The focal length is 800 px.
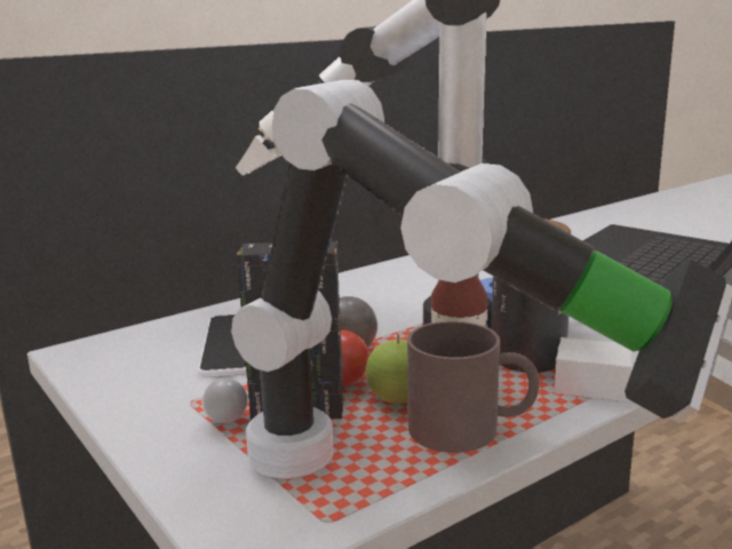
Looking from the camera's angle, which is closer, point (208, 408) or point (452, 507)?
point (452, 507)

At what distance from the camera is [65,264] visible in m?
1.13

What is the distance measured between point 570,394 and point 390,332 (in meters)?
0.25

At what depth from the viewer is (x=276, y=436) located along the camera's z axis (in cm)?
67.9

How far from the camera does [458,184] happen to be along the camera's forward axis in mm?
436

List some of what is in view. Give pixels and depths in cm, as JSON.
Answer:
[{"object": "box", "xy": [593, 370], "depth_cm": 78.4}, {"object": "ball", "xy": [224, 400], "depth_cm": 74.8}, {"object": "mug", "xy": [459, 386], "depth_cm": 68.6}]

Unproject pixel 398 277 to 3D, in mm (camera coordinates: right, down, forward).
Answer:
(47, 4, 1149)

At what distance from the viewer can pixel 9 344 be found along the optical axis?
43.76 inches

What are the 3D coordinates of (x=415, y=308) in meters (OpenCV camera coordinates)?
(0.065, 0.044, 1.036)

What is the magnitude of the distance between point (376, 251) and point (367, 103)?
86.8 cm

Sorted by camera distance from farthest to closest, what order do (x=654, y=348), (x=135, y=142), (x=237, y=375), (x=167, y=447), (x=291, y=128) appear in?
(x=135, y=142) > (x=237, y=375) > (x=167, y=447) > (x=291, y=128) > (x=654, y=348)

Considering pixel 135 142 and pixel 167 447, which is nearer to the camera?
pixel 167 447

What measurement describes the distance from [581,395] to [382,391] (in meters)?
0.20

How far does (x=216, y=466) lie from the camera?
2.311ft

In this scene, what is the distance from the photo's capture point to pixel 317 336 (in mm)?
667

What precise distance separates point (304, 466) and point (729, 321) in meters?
0.37

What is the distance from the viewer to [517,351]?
2.756 feet

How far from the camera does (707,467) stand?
7.472ft
